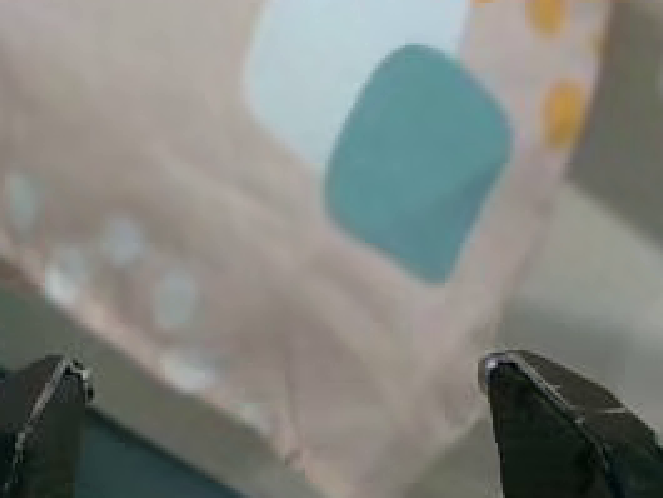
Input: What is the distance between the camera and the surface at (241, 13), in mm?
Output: The surface at (241, 13) sits about 234 millimetres away.
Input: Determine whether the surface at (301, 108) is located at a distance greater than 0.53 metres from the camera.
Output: no
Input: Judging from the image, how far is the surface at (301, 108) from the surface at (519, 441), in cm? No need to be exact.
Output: Looks like 14 centimetres.
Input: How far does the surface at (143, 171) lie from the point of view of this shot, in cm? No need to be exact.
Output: Estimated at 24 centimetres.
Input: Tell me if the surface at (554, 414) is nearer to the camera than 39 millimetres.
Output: no
